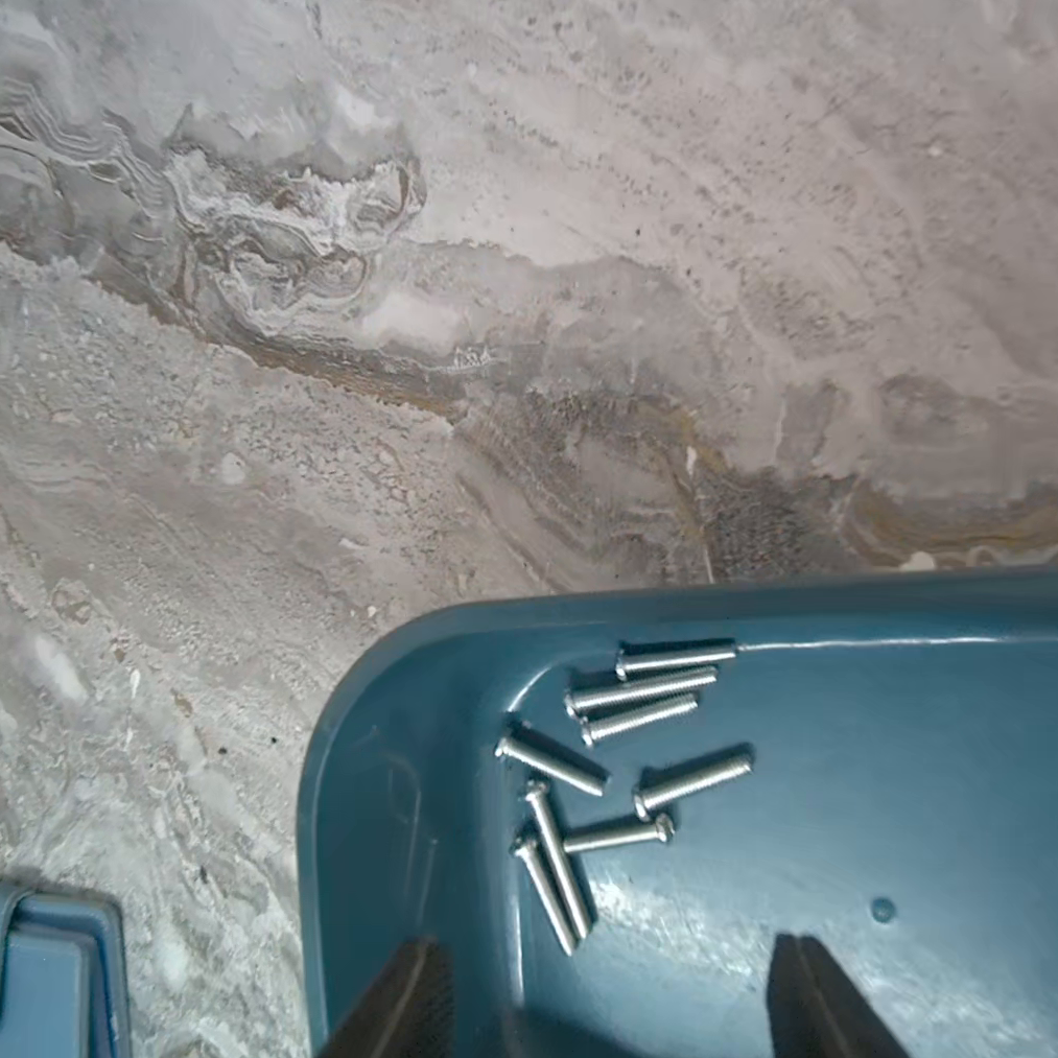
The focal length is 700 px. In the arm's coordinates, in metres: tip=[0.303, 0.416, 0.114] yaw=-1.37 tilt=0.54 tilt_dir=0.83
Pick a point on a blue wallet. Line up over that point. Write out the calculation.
Blue wallet: pixel (0, 1024)
Spot straight below the gripper: (742, 767)
Offset right in the picture ~ -0.285 m
Offset up in the picture ~ -0.123 m
Picture right, in the arm's axes = (cos(yaw), sin(yaw)) = (cos(-1.37), sin(-1.37)) = (0.199, -0.980)
Picture up, in the arm's axes = (-sin(yaw), cos(yaw)) = (0.980, 0.199)
Move = offset right * picture right + offset up * picture up = -0.285 * (0.199, -0.980) + (-0.123) * (0.980, 0.199) = (-0.177, 0.255) m
Target = tip + move = (0.303, 0.416) + (-0.177, 0.255) = (0.126, 0.671) m
Distance to move = sqrt((-0.177)**2 + 0.255**2) = 0.310 m
Lined up to begin with (within 0.02 m)? 0.310 >= 0.02, so no
